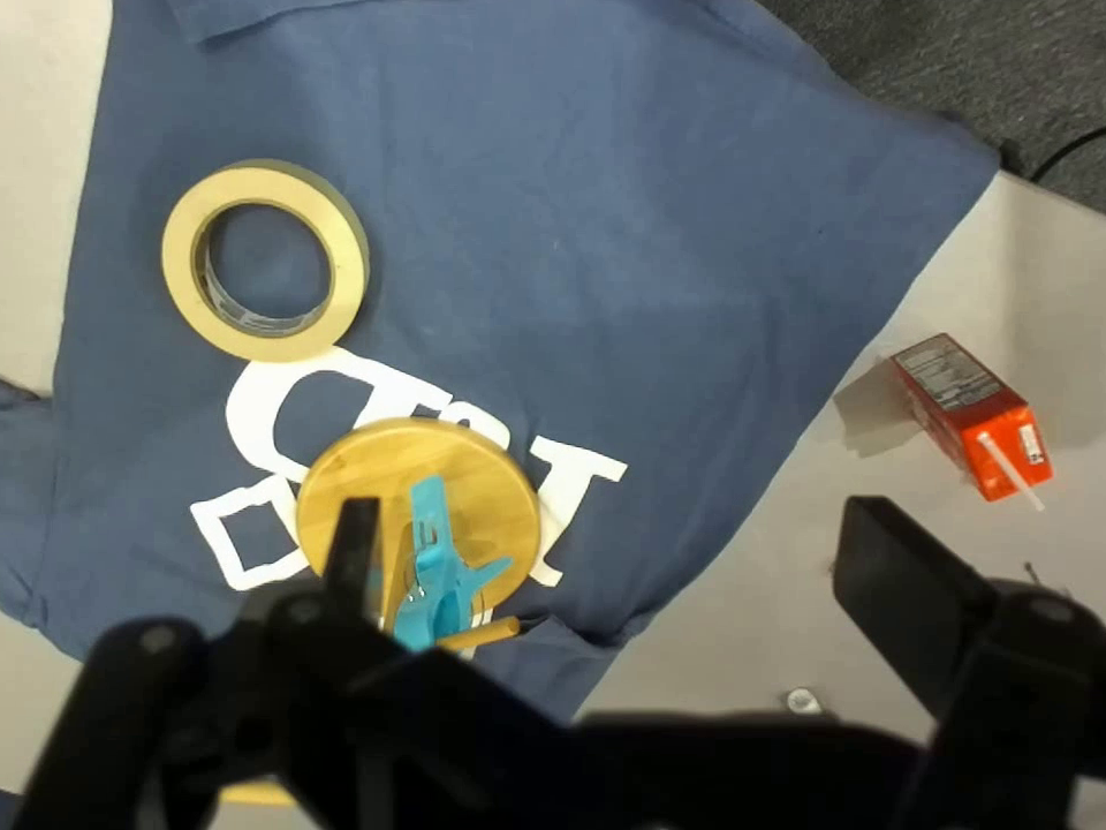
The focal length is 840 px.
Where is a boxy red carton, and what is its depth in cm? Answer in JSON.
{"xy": [971, 416], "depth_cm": 41.0}
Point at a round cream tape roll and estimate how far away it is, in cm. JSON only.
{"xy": [267, 183], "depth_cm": 43.6}
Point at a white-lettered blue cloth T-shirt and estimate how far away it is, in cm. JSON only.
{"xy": [508, 255], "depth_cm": 47.8}
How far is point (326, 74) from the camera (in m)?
0.44
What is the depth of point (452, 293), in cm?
49.1
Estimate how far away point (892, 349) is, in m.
0.49
